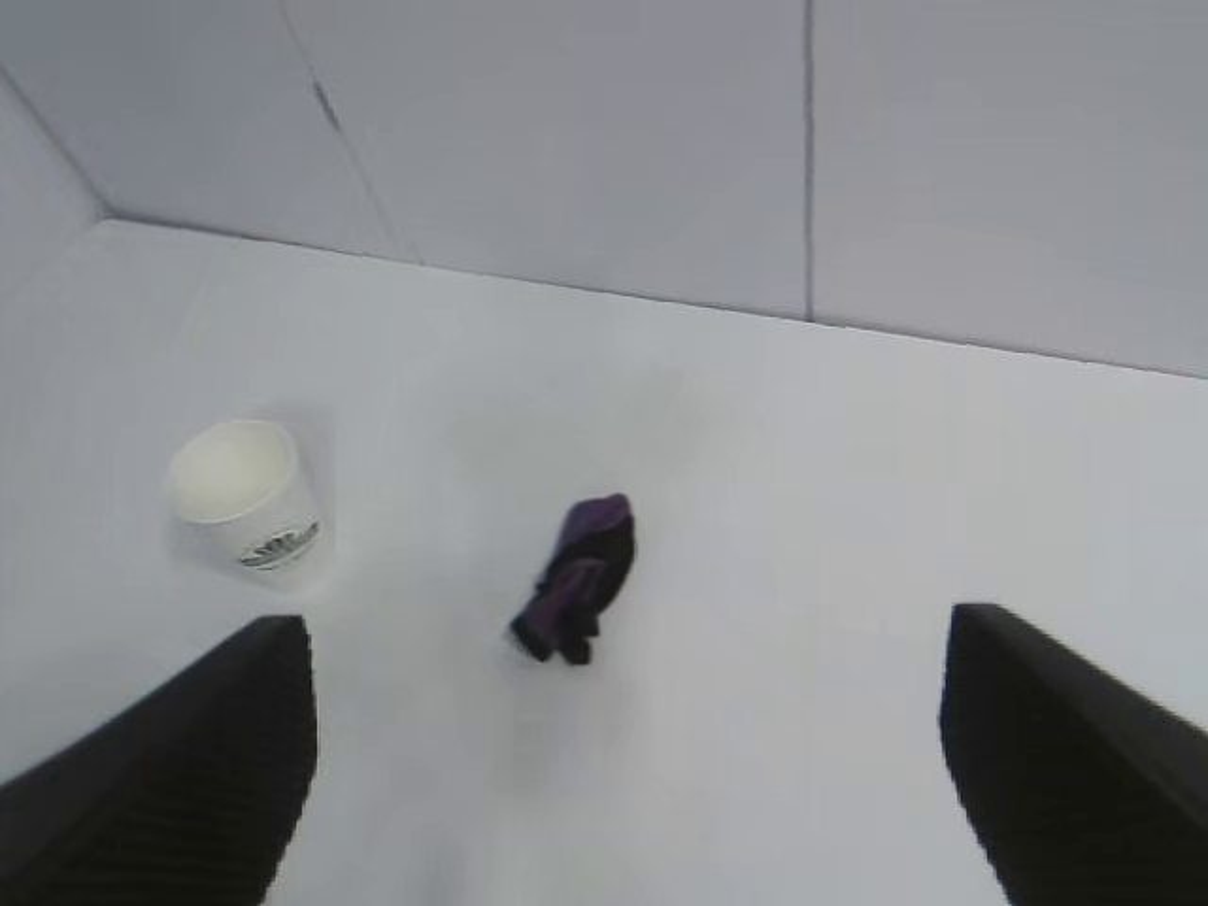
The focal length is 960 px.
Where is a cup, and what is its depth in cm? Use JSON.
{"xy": [236, 480], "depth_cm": 63.8}
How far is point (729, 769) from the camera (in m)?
0.547
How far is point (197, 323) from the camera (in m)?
0.881
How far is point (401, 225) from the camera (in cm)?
84.0
